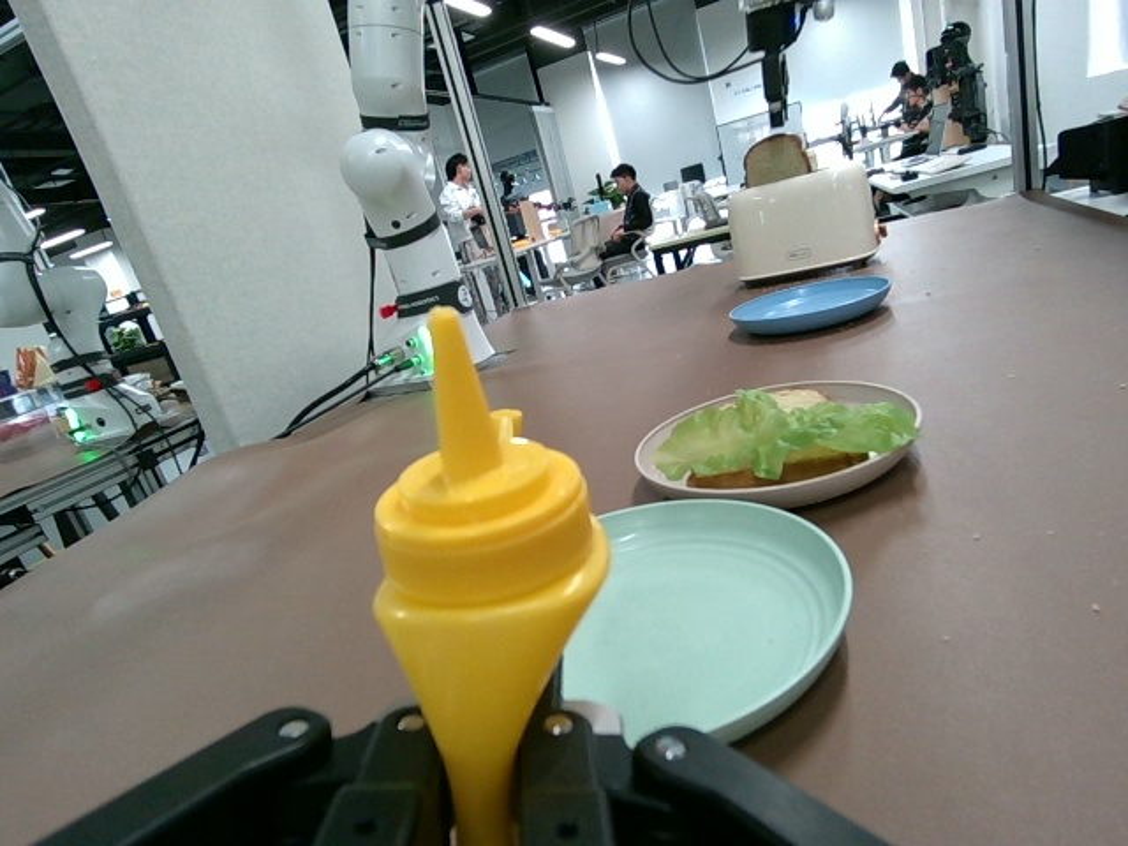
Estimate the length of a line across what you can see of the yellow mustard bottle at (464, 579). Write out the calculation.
Actual size ≈ 3.4 cm
Opposite edges: (382, 555), (582, 613)
Apparent size = √((582 - 382)² + (613 - 555)²) = 208 px
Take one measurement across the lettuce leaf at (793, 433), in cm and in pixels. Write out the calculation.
Actual size ≈ 15.5 cm
Opposite edges: (670, 436), (916, 431)
Apparent size = √((916 - 670)² + (436 - 431)²) = 246 px
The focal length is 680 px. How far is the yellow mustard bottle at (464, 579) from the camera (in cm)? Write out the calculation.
Depth = focal length × actual size / apparent size = 680 × 3.4 / 208 = 11.1 cm
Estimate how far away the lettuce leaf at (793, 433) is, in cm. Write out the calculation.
Depth = focal length × actual size / apparent size = 680 × 15.5 / 246 = 42.8 cm
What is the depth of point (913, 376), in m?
0.584
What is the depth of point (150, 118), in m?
1.030
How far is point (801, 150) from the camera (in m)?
1.156
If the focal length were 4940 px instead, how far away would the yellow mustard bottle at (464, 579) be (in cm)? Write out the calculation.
Depth = focal length × actual size / apparent size = 4940 × 3.4 / 208 = 80.8 cm
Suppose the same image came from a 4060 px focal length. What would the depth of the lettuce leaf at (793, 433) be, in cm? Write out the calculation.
Depth = focal length × actual size / apparent size = 4060 × 15.5 / 246 = 255.8 cm
